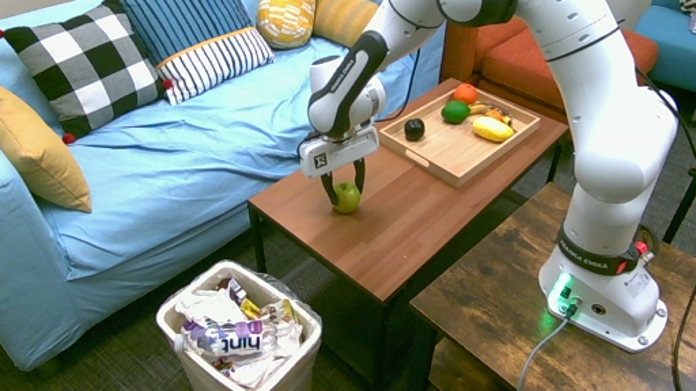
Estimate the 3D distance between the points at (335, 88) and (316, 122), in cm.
8.8
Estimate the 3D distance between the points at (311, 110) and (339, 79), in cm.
9.8
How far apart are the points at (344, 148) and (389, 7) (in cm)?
40.2
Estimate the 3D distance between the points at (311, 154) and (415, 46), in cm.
36.1
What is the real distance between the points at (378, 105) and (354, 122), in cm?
7.8
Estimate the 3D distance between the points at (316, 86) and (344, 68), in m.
0.17
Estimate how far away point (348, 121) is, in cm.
105.2
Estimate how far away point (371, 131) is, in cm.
126.3
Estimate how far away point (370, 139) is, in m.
1.27
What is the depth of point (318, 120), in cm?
105.8
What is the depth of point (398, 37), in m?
0.94
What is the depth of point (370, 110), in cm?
110.2
